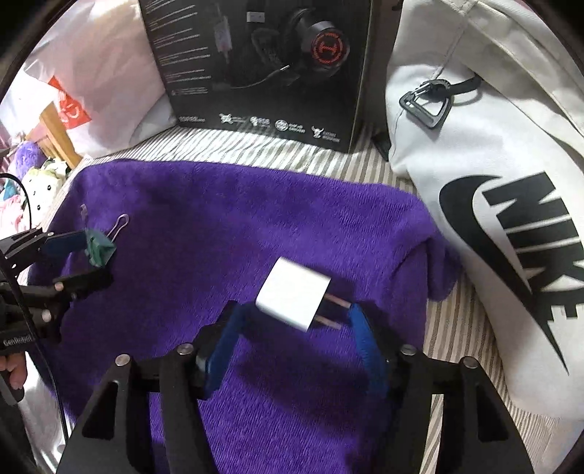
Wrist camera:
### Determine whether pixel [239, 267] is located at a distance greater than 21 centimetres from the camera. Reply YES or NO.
NO.

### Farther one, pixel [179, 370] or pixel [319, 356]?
Pixel [319, 356].

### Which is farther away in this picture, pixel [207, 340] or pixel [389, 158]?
Pixel [389, 158].

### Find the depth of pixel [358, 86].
12.8 centimetres.

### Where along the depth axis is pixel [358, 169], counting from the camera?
18.0 centimetres.

